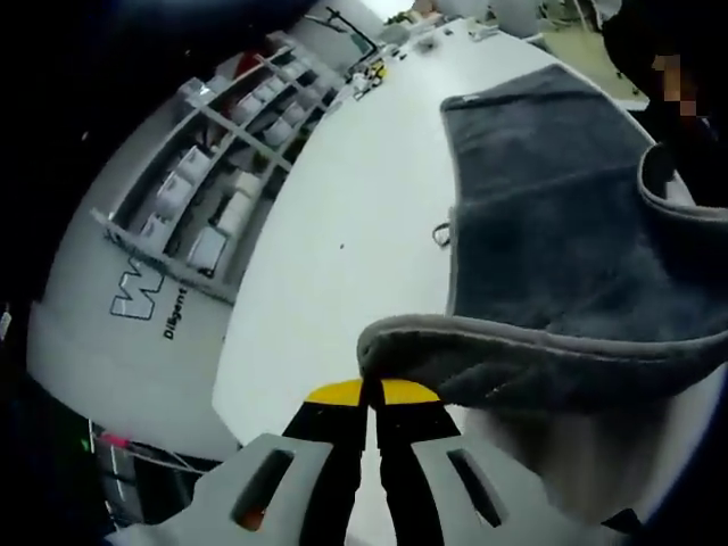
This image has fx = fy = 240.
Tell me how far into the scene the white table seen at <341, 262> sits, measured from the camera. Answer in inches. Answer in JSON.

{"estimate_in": 17.2}

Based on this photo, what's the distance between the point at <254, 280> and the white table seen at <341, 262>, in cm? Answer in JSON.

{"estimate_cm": 45.3}

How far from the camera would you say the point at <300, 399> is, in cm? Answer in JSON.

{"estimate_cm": 35.4}

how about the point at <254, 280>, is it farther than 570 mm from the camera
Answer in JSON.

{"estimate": true}

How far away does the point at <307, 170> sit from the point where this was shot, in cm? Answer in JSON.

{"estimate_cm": 87.9}

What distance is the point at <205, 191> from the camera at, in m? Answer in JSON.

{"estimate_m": 2.167}

